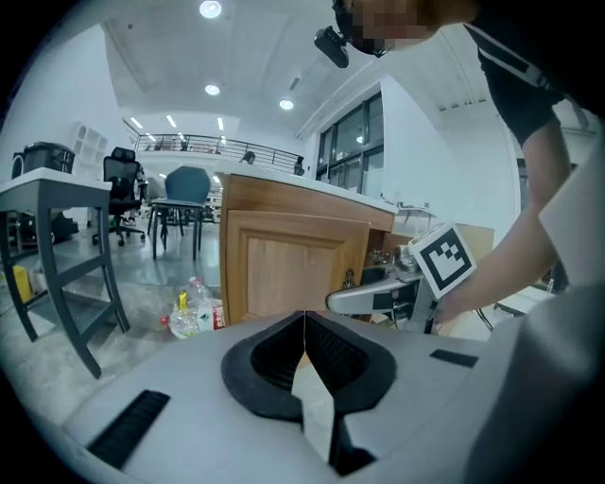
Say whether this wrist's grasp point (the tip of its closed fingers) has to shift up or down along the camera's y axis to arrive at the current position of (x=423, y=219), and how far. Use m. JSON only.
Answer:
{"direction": "up", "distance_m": 0.329}

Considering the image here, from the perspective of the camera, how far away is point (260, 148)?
5.41m

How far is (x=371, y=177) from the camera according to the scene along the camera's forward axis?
3241 millimetres

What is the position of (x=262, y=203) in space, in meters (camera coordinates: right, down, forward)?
(-0.090, -0.077, 0.304)

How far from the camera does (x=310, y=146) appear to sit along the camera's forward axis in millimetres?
5525

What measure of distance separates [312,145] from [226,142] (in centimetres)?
360.5

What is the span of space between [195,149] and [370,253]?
22.711ft

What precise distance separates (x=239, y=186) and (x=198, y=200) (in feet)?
3.98

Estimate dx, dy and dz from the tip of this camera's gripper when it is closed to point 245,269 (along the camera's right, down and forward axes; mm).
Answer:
(-133, 15, 183)

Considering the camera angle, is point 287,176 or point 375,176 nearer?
point 287,176

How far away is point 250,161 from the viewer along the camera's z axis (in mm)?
2303

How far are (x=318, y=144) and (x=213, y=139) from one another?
4380 millimetres

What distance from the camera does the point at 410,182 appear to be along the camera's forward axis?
2.09 metres

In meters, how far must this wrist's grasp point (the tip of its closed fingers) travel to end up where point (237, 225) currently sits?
0.23

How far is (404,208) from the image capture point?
1674mm

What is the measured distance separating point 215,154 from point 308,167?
3.85 meters

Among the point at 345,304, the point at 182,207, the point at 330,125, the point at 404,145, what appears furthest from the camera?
the point at 330,125

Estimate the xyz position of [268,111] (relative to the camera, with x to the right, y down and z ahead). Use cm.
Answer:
(-140.2, -527.4, 461.2)

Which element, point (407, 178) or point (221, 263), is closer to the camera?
point (221, 263)

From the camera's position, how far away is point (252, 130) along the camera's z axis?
5.08m

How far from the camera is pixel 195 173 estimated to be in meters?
1.10

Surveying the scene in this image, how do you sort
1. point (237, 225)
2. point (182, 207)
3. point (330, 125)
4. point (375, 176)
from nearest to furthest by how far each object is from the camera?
point (237, 225)
point (182, 207)
point (375, 176)
point (330, 125)

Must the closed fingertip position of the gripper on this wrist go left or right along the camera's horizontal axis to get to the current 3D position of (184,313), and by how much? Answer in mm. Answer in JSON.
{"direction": "left", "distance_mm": 457}

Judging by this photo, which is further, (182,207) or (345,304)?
(182,207)

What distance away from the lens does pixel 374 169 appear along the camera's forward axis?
3.16 metres

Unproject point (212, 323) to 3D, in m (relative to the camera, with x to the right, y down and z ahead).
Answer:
(-0.304, 0.287, 0.387)

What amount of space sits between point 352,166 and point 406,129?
194.8cm
